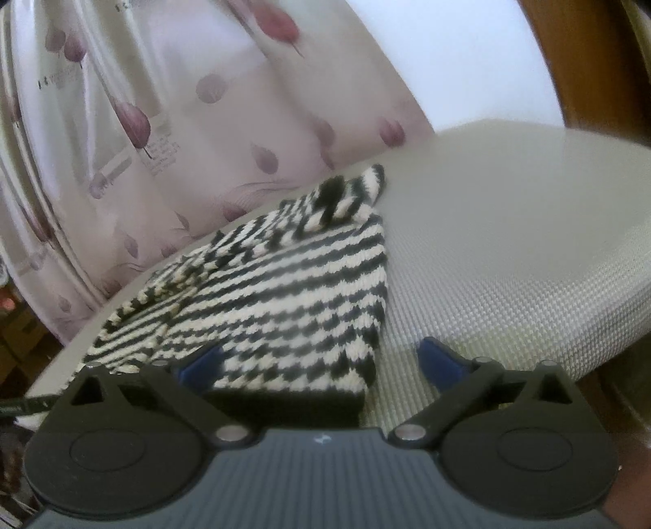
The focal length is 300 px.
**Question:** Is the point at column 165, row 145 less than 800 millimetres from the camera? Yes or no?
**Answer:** yes

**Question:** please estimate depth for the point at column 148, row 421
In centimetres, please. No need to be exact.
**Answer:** approx. 5 centimetres

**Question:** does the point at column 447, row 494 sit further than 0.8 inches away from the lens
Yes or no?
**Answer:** yes

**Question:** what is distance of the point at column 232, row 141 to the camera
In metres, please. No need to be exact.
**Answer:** approx. 0.66 metres

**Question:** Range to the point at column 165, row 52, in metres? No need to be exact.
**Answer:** approx. 0.52 metres

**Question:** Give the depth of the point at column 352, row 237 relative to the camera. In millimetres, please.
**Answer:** approx. 269 millimetres

